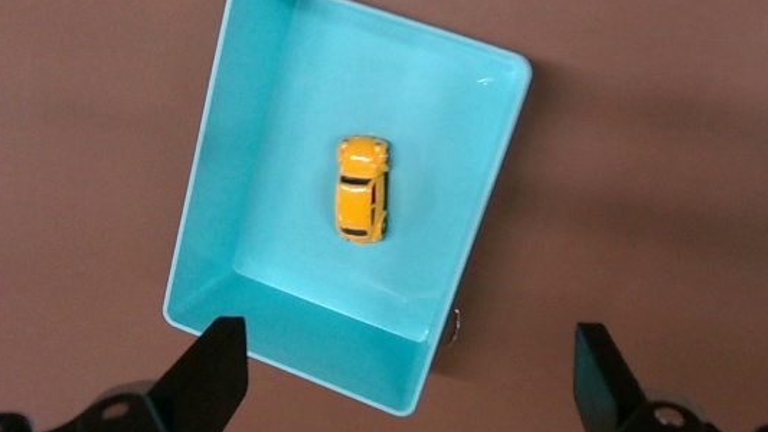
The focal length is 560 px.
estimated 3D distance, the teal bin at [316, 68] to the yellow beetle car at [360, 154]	96 millimeters
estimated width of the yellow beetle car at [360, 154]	46 millimeters
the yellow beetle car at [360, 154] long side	100 millimeters
